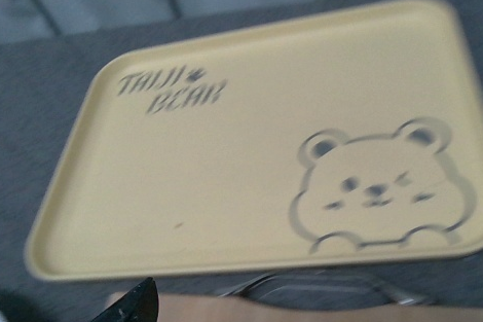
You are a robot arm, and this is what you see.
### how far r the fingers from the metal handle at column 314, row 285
Around 0.123 m

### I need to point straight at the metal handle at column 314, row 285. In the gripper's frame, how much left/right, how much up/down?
Right by 0.009 m and down by 0.081 m

